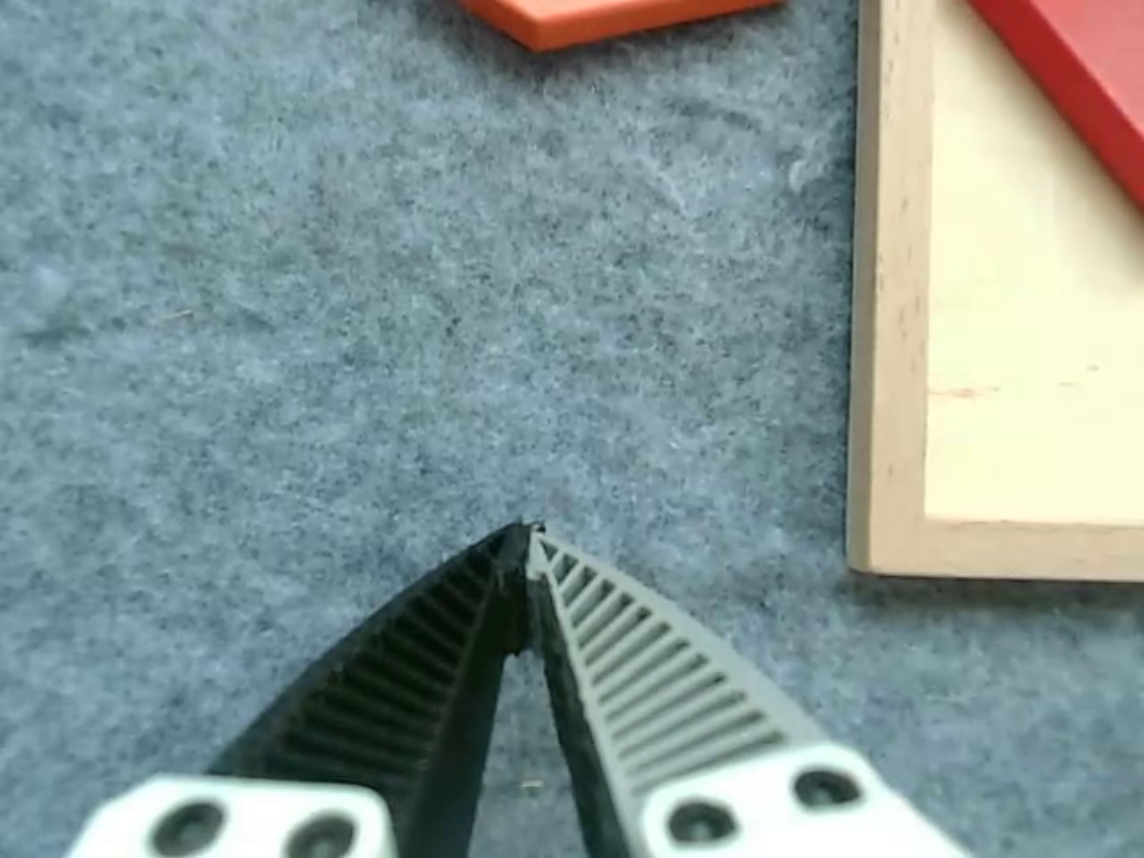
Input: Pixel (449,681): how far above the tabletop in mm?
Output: It's 33mm up.
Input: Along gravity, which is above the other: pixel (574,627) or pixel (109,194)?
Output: Pixel (574,627) is higher.
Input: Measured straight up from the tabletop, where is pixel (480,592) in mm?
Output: It's 17mm up.
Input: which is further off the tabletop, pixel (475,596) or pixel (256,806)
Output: It's pixel (256,806).
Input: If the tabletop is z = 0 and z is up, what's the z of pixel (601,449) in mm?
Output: Its height is 0mm.
